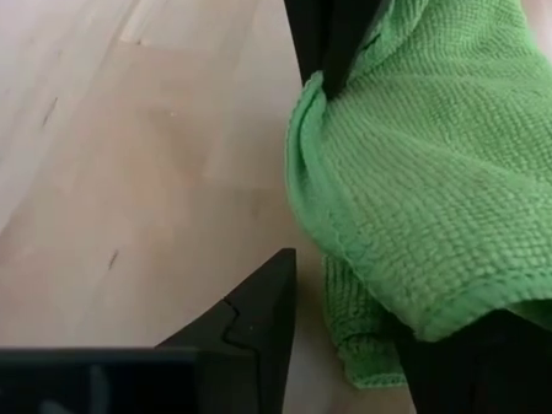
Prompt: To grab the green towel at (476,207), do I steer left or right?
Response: right

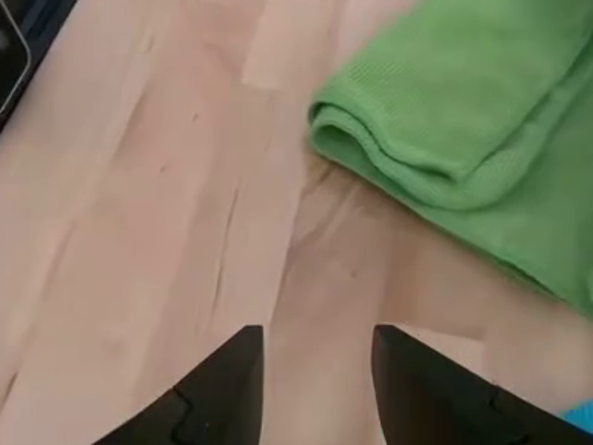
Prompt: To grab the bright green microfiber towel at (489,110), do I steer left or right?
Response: right

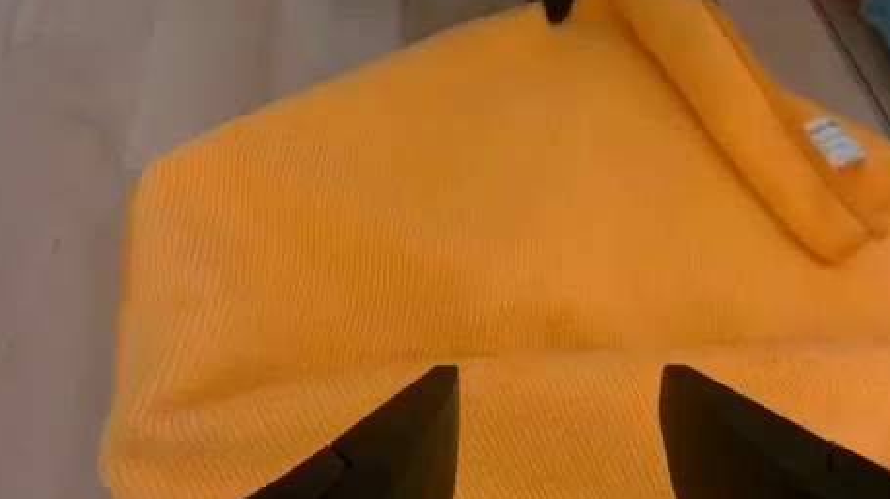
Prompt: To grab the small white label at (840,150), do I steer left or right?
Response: right

